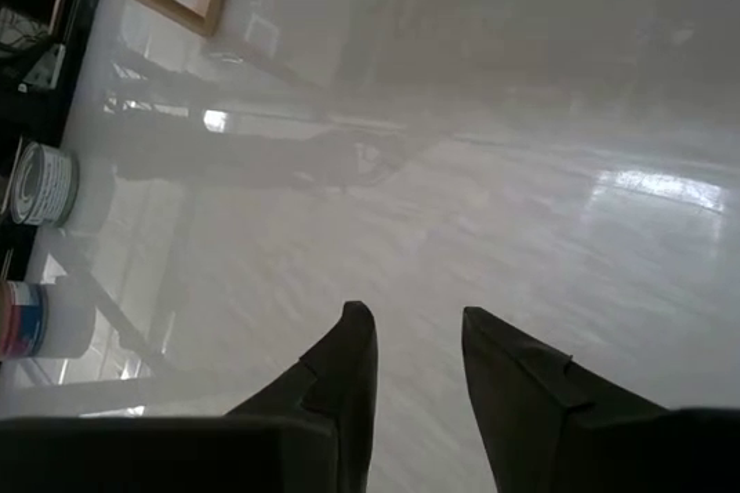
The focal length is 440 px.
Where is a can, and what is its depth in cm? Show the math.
Pixel: (47, 170)
Opposite edges: (39, 224), (50, 147)
Apparent span = √((50 − 39)² + (224 − 147)²) = 78 px
True span ≈ 8.4 cm
Depth = focal length × true span ÷ apparent span = 440 × 8.4 ÷ 78 = 47.4 cm
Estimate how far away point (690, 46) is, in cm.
14.4
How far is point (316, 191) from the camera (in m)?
0.24
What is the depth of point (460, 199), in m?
0.19
